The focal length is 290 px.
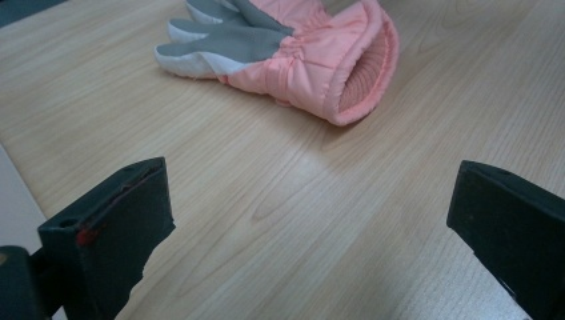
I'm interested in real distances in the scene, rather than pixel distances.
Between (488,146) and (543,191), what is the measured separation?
0.374 ft

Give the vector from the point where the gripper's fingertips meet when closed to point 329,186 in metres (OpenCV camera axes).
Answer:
(0.017, 0.007, 0.049)

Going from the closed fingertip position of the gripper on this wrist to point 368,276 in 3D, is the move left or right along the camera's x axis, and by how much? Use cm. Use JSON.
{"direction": "right", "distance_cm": 2.9}

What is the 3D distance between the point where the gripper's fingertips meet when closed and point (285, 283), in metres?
0.053

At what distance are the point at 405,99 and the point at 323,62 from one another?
0.070 m

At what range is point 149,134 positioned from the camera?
210 mm

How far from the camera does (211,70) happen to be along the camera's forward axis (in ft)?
0.746

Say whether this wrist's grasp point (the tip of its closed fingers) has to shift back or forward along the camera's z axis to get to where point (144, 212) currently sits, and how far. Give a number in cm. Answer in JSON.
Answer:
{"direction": "back", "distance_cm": 3.7}

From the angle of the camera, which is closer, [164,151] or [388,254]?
[388,254]

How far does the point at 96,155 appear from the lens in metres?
0.202

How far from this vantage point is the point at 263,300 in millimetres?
129

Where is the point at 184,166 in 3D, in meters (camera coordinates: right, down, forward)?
(-0.063, 0.004, 0.185)

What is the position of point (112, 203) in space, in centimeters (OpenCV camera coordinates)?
(-3.8, 1.0, 6.5)

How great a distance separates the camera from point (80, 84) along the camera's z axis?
26.6cm

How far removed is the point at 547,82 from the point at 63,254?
10.67 inches

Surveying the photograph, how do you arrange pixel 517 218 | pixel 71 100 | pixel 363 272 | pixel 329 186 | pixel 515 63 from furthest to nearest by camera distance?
pixel 71 100
pixel 515 63
pixel 329 186
pixel 363 272
pixel 517 218

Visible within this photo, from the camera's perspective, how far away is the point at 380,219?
146 millimetres

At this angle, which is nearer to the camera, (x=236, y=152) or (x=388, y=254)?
(x=388, y=254)

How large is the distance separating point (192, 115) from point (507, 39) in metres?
0.257

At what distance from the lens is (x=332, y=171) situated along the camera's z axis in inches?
6.66

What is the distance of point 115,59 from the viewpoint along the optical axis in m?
0.289

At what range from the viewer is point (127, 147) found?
0.666ft

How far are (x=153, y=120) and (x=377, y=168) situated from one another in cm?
16.5

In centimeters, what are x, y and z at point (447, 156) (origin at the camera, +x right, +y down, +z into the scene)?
(9.5, -0.2, 16.6)

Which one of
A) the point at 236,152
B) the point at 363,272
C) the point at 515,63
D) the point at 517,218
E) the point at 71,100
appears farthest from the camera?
the point at 71,100

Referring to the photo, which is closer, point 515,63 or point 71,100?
point 515,63

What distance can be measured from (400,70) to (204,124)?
0.154 meters
